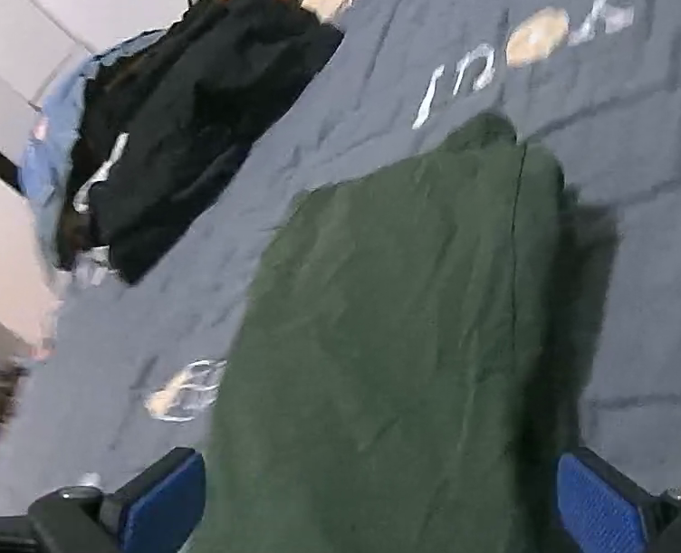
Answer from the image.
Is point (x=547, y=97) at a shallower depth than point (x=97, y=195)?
yes
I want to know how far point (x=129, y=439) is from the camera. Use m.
0.544
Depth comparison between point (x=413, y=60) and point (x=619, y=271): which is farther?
point (x=413, y=60)
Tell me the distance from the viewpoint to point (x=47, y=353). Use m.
0.871
